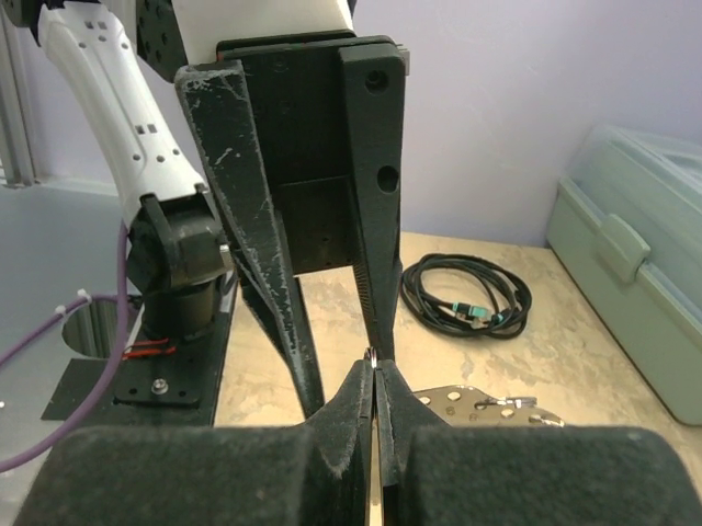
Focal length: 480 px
Query: How distant is the point at (523, 145) from the point at (622, 411) (cm)?
Result: About 41.1cm.
Query: How much more distant from the viewpoint is the point at (554, 326) than the point at (146, 406) (cm)?
Result: About 20.0cm.
Query: I need to know which is nearer the camera, the point at (18, 297) or the point at (530, 44).
Result: The point at (18, 297).
Query: Could you estimate how far the point at (568, 39) is from the camera (cm)?
Result: About 64.0cm.
Query: Please tell me the depth of the point at (622, 411) as seen from the camera. Report lengths in cm.
Result: About 50.4cm.
